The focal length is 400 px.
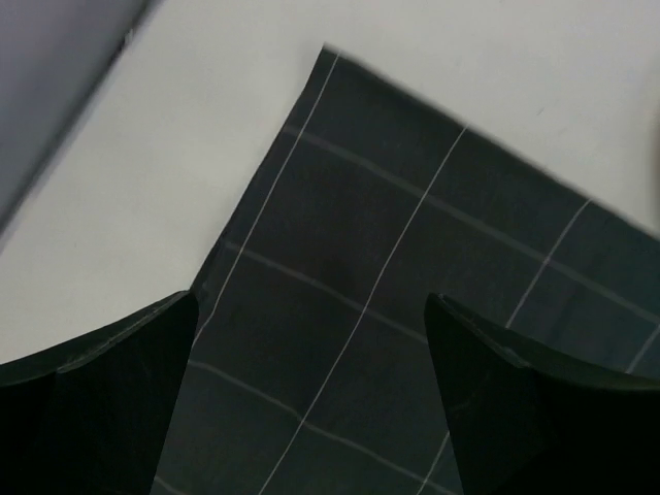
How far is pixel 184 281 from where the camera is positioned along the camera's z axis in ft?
0.916

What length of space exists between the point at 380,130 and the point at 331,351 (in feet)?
0.512

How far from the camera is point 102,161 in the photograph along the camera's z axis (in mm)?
279

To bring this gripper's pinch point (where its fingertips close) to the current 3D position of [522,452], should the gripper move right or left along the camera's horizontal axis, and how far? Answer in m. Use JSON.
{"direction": "right", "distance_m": 0.044}

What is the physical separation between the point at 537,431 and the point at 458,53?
0.905ft

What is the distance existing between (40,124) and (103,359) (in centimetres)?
28.3

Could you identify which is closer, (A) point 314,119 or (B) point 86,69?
(A) point 314,119

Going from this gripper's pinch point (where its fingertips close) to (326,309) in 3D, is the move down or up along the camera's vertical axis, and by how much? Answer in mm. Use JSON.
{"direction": "down", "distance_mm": 22}

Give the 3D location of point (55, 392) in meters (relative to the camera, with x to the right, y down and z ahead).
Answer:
(-0.049, 0.025, 0.072)

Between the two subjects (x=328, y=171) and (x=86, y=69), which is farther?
(x=86, y=69)

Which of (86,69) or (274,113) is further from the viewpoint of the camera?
(86,69)

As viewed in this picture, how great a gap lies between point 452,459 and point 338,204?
19.7cm

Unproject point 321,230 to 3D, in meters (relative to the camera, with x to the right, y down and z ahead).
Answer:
(-0.003, -0.016, 0.280)

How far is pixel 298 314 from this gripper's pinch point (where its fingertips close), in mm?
133

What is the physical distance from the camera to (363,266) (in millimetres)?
282

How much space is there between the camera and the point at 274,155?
27.5 cm

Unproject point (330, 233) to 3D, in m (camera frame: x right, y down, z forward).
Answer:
(0.003, -0.014, 0.280)

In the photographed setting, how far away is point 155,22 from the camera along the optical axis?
0.910ft

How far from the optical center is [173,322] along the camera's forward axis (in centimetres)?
12.7

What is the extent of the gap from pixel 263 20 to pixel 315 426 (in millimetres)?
285

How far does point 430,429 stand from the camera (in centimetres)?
28.2

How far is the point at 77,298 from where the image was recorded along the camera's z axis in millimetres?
280

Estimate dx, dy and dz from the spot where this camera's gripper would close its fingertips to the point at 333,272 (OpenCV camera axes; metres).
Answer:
(0.011, -0.004, 0.132)

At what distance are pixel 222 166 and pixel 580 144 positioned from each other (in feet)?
0.830

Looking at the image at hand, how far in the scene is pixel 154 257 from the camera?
0.914ft
